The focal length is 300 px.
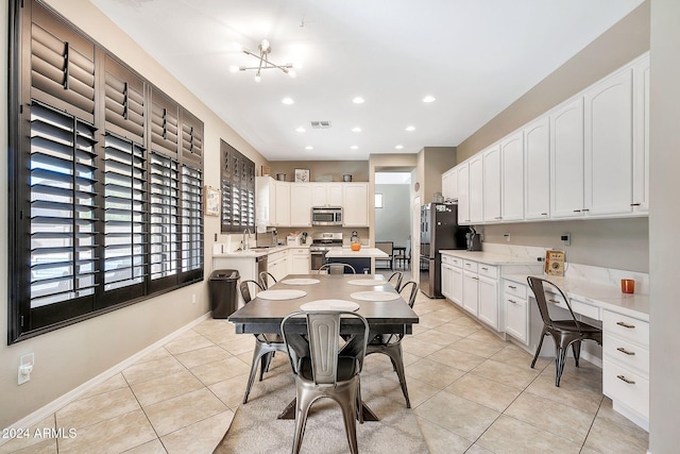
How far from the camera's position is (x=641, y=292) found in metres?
2.34

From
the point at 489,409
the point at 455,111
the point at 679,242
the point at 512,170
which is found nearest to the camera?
the point at 679,242

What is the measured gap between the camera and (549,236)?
11.2 feet

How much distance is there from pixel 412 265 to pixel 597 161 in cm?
540

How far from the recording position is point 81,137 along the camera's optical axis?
223 cm

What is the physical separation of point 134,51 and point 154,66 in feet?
0.98

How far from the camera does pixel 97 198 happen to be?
236cm

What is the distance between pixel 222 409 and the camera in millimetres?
2090

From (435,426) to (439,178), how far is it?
5.16m

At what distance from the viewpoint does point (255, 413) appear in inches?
81.0

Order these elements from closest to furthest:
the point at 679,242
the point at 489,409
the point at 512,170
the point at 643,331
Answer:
the point at 679,242 < the point at 643,331 < the point at 489,409 < the point at 512,170

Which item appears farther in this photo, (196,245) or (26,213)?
(196,245)

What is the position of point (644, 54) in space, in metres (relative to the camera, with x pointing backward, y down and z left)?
(-2.03, -1.17, -2.07)

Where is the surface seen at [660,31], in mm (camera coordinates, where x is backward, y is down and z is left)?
(-1537, -1007, -1649)

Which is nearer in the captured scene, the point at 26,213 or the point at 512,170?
the point at 26,213

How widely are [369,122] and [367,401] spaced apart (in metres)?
4.11

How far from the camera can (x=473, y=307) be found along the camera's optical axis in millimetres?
4020

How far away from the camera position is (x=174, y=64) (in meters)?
3.22

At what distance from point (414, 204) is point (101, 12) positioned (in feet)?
21.4

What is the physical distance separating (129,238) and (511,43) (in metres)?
4.01

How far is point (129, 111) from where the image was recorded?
2.73 metres

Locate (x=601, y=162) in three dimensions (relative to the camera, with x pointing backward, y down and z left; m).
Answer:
(-2.39, -0.52, -2.09)
